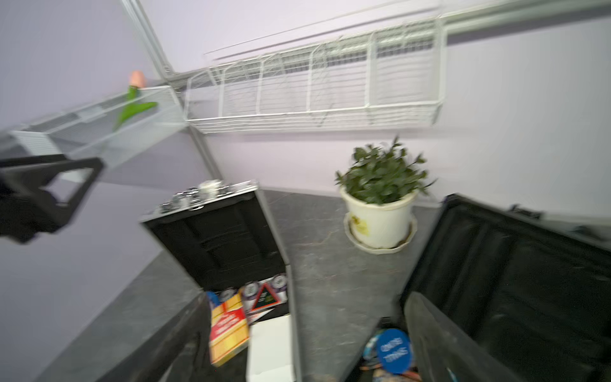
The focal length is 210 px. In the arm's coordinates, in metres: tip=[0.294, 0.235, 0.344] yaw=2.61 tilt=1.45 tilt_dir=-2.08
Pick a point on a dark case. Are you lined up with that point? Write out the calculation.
Dark case: pixel (529, 265)
Spot straight below the gripper: below the image
Error right in the image ≈ 0.270 m
Error up in the image ≈ 0.146 m
Image right, in the arm's axes = (cos(yaw), sin(yaw)) = (cos(2.61), sin(2.61)) = (-0.862, 0.507)
Image up, in the arm's axes = (-sin(yaw), cos(yaw)) = (-0.507, -0.862)
Move = error right × image right + error up × image up = 0.270 × (-0.862, 0.507) + 0.146 × (-0.507, -0.862) = (-0.307, 0.011) m
Target = tip + move = (0.294, 0.235) + (-0.307, 0.011) = (-0.013, 0.246) m
Distance to move = √((-0.307)² + 0.011²) = 0.307 m
Lined up (within 0.02 m)? 0.307 ≥ 0.02, so no
